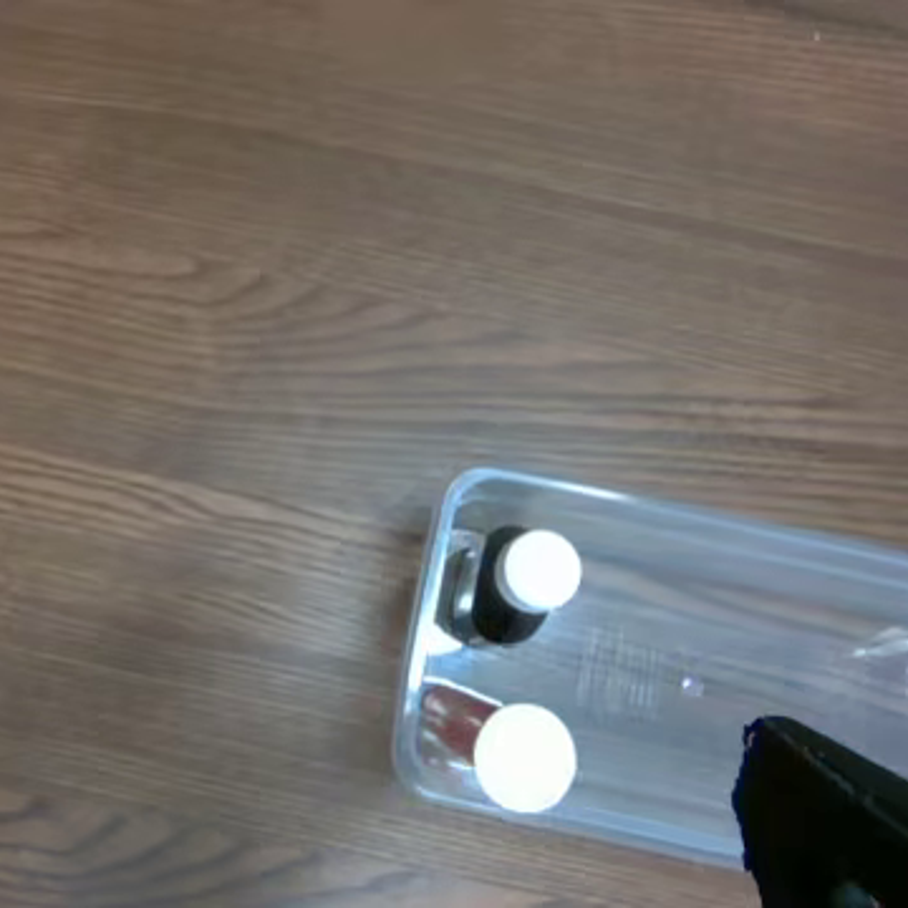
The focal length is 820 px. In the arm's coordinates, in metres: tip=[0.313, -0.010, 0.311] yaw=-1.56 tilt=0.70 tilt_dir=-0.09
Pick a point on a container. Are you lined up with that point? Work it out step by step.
Container: at (735, 619)
Where the gripper would land, going straight down: (283, 675)
Gap right in the picture ≈ 0.234 m
Gap up in the picture ≈ 0.029 m
Picture right, in the arm's axes = (cos(yaw), sin(yaw)) = (cos(-1.56), sin(-1.56)) = (0.011, -1.000)
Picture up, in the arm's axes = (-sin(yaw), cos(yaw)) = (1.000, 0.011)
Move = gap right * picture right + gap up * picture up = 0.234 * (0.011, -1.000) + 0.029 * (1.000, 0.011) = (0.032, -0.234) m
Goal = tip + move = (0.313, -0.010) + (0.032, -0.234) = (0.345, -0.244) m
Distance to move = sqrt(0.032^2 + (-0.234)^2) = 0.236 m
Lined up (within 0.02 m)? 0.236 >= 0.02, so no
